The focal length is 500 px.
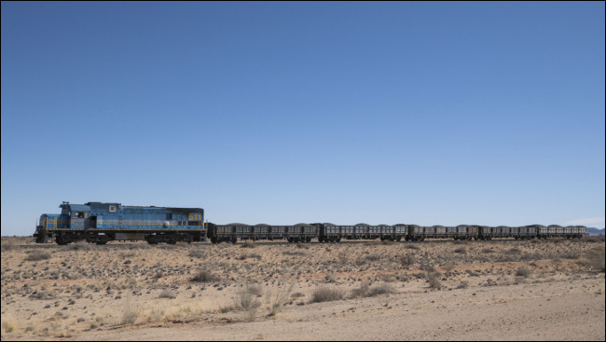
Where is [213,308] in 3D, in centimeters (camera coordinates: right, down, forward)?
(-333, 511, 1852)

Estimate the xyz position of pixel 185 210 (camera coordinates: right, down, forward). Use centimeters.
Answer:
(-1191, 395, 5053)

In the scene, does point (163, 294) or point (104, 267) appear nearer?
point (163, 294)

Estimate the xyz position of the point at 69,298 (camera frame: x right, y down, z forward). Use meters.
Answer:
(-10.00, 5.47, 21.42)

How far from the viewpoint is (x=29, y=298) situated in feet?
69.9

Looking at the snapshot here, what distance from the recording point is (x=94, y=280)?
26.2 m

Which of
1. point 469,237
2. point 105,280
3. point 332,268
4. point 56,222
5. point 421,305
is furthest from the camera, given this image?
point 469,237

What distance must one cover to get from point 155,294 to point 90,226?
2491 centimetres

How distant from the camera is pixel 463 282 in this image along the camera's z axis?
2567 centimetres

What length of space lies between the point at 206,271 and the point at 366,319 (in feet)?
49.3

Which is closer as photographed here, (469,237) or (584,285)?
(584,285)

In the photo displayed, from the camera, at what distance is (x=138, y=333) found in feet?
43.2

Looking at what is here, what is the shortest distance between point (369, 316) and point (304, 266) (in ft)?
62.0

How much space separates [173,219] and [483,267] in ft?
97.0

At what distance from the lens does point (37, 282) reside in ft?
81.3

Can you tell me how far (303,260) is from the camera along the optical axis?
1508 inches

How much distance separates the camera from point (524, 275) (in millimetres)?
27766

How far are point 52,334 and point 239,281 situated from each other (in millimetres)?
13540

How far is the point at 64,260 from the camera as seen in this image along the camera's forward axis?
3181cm

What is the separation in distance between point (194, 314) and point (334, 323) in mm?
5416

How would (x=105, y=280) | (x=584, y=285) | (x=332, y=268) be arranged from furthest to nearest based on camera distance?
(x=332, y=268) → (x=105, y=280) → (x=584, y=285)

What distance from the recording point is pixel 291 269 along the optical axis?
32438 millimetres

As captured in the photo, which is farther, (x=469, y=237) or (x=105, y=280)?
(x=469, y=237)
